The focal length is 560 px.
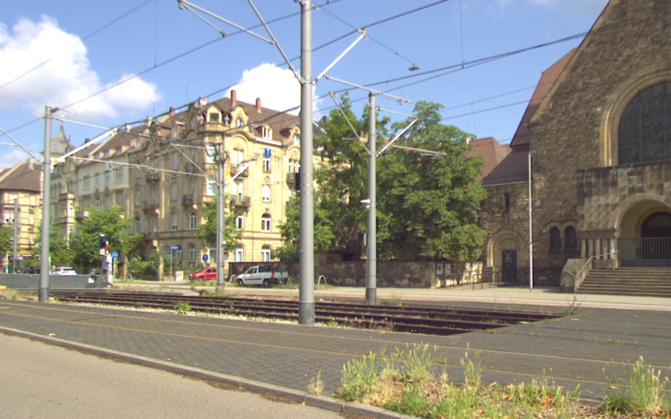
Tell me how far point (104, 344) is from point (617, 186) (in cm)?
2856

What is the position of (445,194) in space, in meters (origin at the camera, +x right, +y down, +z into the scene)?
(6.93, -0.89, 34.90)

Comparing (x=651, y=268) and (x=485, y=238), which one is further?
(x=485, y=238)

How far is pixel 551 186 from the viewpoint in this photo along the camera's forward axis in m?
36.5

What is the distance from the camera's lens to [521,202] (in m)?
37.9

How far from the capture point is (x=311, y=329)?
1139cm

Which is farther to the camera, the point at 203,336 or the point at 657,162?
the point at 657,162

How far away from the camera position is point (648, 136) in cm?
3326

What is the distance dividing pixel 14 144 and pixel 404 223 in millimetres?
22199

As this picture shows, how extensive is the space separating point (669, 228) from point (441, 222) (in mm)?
12900

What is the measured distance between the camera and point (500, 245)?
128ft

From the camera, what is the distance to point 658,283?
89.2 feet

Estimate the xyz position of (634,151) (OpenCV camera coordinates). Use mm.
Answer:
(18395, -3447, 33768)

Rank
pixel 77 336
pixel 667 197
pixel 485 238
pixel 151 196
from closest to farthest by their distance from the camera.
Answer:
pixel 77 336, pixel 667 197, pixel 485 238, pixel 151 196

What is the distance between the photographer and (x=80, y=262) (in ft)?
229

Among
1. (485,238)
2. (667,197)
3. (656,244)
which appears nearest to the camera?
(667,197)

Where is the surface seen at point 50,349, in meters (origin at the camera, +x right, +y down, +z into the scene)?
(-4.86, 2.33, 9.73)

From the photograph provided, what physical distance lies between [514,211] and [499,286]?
5679 mm

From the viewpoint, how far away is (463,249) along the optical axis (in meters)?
34.7

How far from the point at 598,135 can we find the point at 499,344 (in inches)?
1178

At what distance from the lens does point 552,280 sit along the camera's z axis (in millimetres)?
35798

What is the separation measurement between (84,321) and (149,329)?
308cm

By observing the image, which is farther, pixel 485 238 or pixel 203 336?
pixel 485 238
